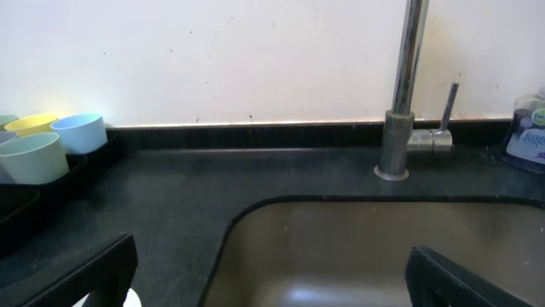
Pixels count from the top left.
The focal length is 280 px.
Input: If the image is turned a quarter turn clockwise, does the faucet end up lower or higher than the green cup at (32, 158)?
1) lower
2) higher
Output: 1)
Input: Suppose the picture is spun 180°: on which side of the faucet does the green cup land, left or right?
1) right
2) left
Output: 1)
